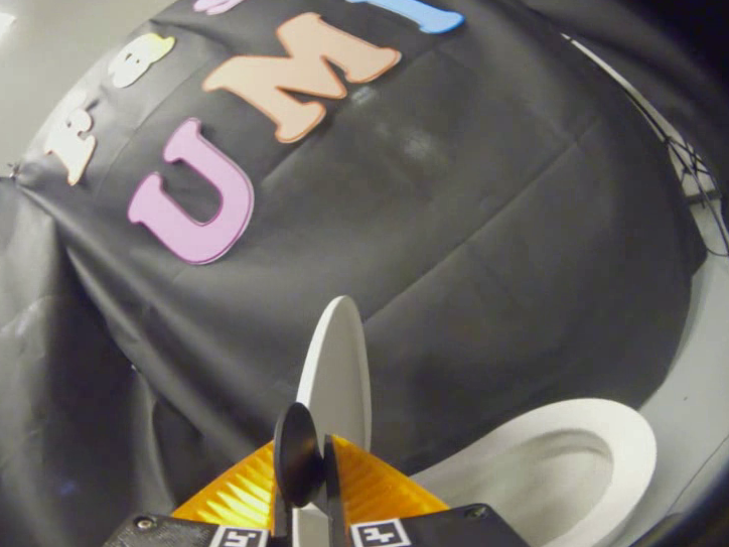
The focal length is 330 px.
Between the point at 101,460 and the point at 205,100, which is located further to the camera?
the point at 205,100

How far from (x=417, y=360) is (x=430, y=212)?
293 millimetres

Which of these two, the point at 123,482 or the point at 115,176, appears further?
the point at 115,176

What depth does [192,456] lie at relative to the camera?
1.523 feet

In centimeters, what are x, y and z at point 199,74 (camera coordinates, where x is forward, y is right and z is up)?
(54.8, -35.5, 55.7)

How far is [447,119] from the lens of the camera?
507 mm

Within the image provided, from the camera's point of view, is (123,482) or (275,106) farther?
(275,106)

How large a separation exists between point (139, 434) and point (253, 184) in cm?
59.7

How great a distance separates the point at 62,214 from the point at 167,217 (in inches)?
19.48

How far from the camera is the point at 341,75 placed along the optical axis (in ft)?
1.69

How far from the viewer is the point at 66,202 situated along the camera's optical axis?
2.185 ft

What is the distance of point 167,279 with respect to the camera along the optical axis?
61.9cm

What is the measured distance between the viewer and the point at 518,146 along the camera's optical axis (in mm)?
495

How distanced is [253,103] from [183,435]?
78.8 centimetres

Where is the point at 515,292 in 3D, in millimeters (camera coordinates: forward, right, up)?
(522, 264, -34)

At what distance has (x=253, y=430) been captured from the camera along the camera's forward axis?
0.58m

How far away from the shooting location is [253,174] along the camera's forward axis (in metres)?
0.57

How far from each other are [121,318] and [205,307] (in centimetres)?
23.1

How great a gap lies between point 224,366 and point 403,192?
0.52m

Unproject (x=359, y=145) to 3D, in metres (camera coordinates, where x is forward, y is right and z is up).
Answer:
(0.533, 0.000, 0.259)

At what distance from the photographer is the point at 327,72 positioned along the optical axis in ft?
1.69
